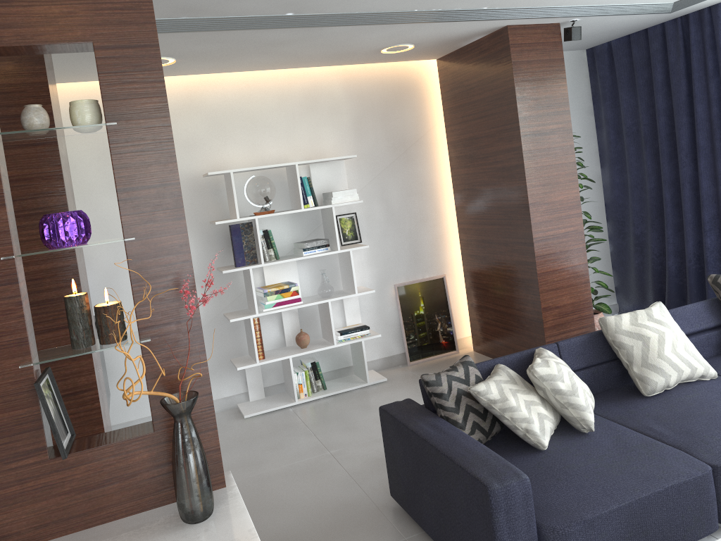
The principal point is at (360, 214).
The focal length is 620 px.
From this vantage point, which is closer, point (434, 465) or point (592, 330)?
point (434, 465)

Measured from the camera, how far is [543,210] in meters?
4.46

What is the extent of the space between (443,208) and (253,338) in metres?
2.03

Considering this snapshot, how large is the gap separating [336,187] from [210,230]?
1.07 m

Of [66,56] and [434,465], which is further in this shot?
[66,56]

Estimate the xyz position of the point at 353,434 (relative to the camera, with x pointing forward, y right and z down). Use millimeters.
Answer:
(4010, -48, 1418)

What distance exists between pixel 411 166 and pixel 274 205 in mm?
1254

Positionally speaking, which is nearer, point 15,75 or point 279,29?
point 15,75

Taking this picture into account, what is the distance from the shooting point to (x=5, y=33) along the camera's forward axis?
1.66 meters

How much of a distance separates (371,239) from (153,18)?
3.60 metres

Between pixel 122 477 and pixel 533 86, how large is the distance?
367cm

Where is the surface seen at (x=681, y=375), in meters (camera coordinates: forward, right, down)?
(3.23, 1.67, 0.84)

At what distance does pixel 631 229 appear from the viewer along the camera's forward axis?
5697 millimetres

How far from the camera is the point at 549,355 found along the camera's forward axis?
3.18 metres

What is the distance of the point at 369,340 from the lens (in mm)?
5234

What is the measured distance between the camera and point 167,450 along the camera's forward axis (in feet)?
5.94

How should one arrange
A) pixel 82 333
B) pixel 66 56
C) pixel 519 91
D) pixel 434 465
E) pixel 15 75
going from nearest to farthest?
pixel 82 333, pixel 434 465, pixel 15 75, pixel 66 56, pixel 519 91

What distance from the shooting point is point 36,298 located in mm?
2797

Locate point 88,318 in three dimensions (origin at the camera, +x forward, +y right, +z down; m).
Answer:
(1.77, -0.78, 0.30)

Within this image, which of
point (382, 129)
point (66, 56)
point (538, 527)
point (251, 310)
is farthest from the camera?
point (382, 129)

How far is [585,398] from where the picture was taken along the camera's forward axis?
2945mm

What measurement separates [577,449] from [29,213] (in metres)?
2.64

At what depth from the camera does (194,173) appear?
471cm
